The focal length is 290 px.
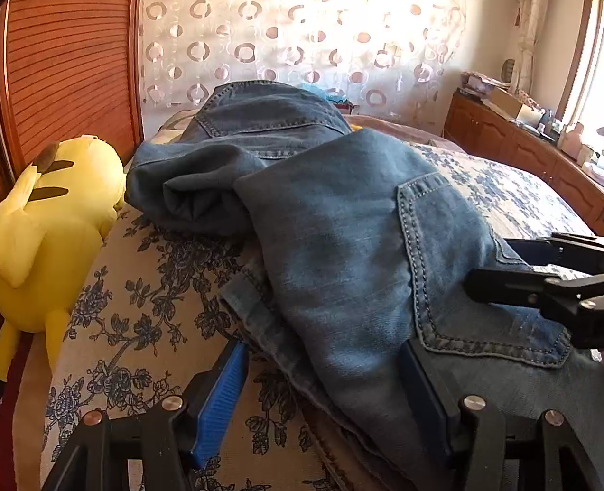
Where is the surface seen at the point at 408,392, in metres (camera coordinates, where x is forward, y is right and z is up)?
(0.091, 0.038, -0.052)

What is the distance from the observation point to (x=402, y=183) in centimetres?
14.7

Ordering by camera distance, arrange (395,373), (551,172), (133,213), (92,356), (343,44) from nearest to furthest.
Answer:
(395,373) → (92,356) → (133,213) → (551,172) → (343,44)

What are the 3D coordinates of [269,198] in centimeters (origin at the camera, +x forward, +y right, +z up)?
(14.1, -1.6, 2.3)

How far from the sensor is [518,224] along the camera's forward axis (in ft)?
0.917

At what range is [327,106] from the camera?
29.6 centimetres

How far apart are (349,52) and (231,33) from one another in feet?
2.610

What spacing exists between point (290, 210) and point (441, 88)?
2.301 metres

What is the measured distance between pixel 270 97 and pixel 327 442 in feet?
1.020

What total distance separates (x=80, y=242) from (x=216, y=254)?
13.87 inches

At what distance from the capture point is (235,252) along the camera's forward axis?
194mm

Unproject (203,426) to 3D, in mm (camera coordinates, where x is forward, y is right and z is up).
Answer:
(65, -28, -48)

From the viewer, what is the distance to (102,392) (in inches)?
4.29

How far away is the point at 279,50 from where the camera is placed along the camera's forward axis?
1.622 m

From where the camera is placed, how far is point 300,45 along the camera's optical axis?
5.321ft

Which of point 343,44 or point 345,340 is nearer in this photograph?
point 345,340

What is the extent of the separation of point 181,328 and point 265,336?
2.21 inches

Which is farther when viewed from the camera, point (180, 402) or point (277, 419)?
point (277, 419)

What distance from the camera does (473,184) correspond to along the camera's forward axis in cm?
33.6

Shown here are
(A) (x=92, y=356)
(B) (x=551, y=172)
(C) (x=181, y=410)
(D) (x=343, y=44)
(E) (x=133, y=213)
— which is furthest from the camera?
(D) (x=343, y=44)

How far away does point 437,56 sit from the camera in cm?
164.2

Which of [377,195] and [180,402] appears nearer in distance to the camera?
[180,402]

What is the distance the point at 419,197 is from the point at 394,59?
2.089 m
